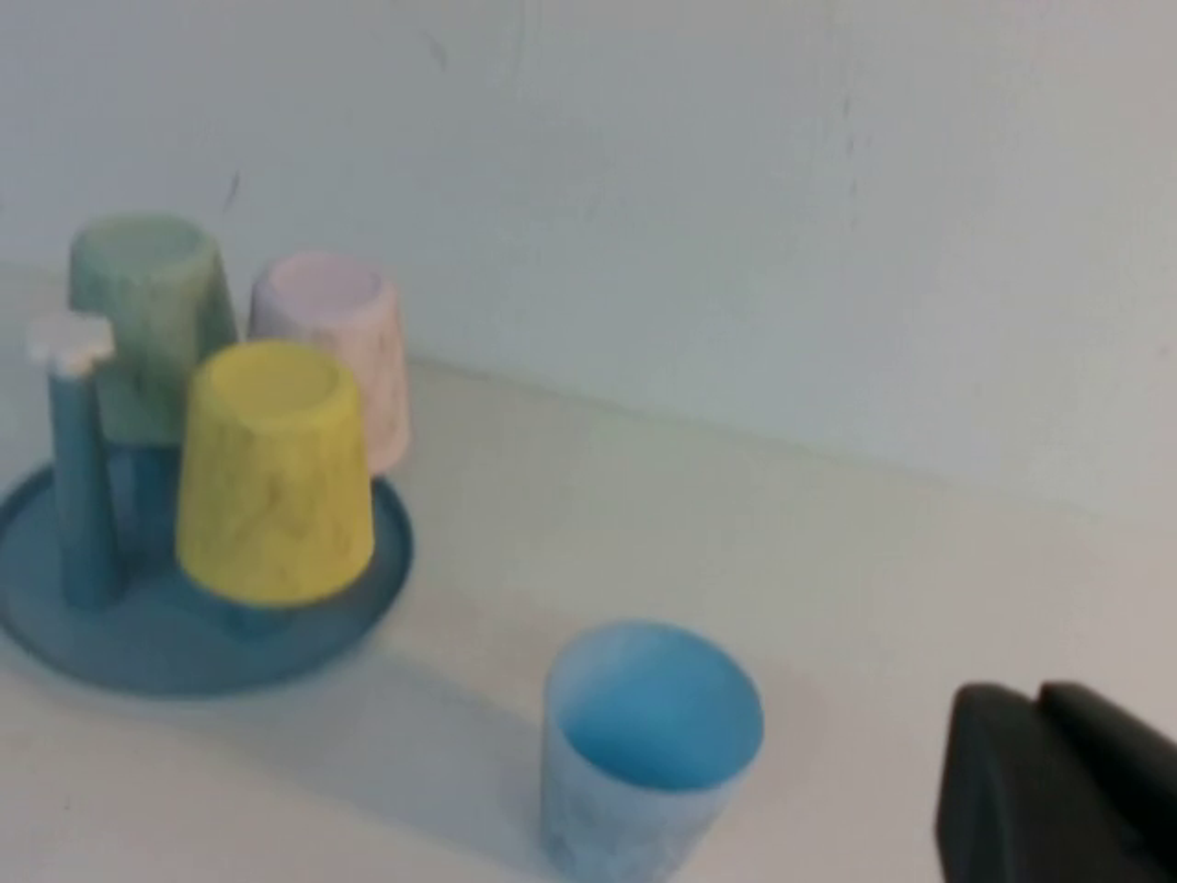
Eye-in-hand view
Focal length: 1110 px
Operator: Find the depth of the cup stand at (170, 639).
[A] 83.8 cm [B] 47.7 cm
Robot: B
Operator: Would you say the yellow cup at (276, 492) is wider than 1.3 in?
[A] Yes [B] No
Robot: A
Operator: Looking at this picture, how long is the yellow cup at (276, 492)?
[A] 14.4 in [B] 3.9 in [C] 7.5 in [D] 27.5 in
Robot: B
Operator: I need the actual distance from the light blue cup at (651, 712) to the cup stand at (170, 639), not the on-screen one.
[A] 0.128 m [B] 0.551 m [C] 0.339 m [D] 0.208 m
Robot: D
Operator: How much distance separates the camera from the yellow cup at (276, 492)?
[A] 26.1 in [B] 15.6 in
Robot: B
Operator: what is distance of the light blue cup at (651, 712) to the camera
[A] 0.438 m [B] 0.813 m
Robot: A
